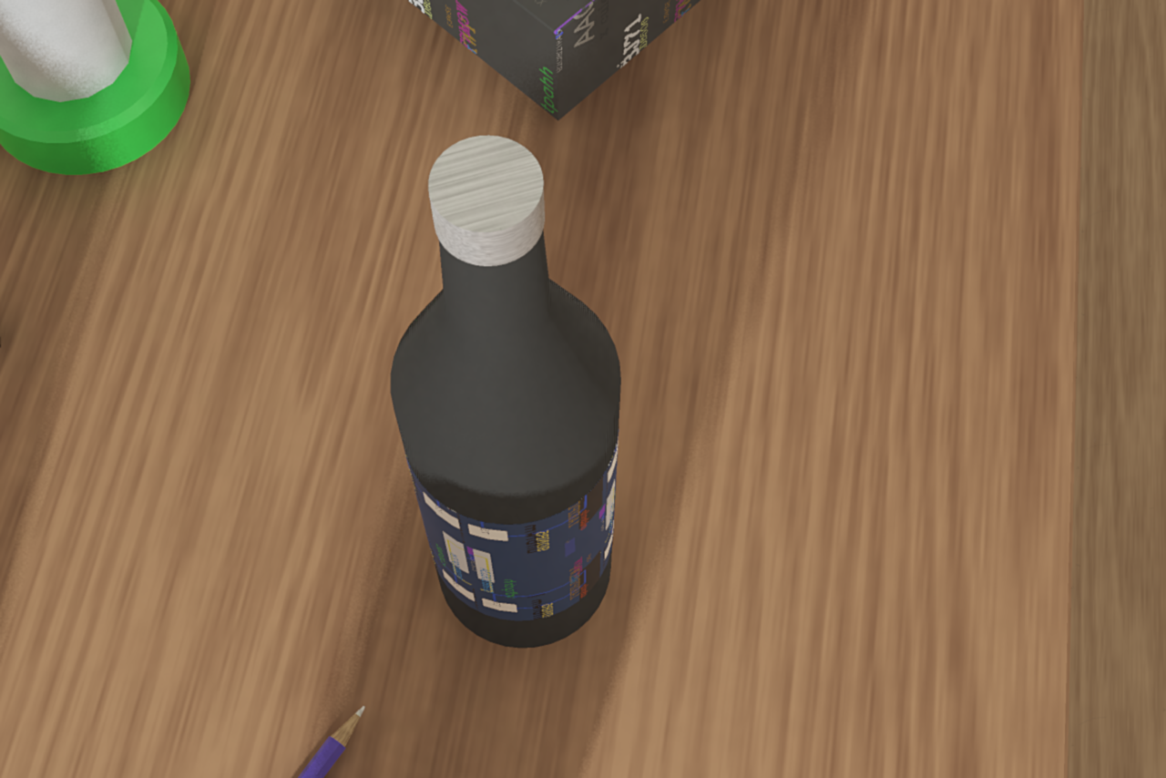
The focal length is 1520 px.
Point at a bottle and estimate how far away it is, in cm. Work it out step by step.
Position in the image: (508, 410)
Edges: (396, 420), (619, 362)
Size in pixels = sqrt((619 - 396)**2 + (420 - 362)**2) = 230 px
Real size ~ 7.4 cm
Depth = focal length * real size / size in pixels = 1520 * 7.4 / 230 = 48.9 cm
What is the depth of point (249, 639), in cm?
65.3
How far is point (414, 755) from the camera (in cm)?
63.2
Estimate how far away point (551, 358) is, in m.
0.458
